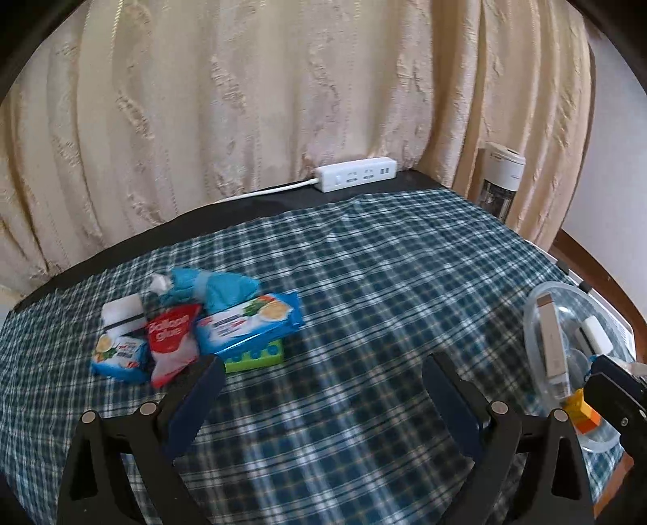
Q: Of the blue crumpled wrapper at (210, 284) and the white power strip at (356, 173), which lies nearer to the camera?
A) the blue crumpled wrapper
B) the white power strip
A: A
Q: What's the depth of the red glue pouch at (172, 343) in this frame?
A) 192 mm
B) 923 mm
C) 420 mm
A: A
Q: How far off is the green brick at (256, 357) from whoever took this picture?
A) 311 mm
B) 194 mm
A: B
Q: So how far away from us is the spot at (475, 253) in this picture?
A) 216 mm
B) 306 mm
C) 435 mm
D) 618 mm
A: B
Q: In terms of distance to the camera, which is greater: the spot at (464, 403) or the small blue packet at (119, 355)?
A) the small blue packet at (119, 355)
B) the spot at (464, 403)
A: A
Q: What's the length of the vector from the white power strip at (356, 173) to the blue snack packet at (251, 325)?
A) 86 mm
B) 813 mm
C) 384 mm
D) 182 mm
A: C
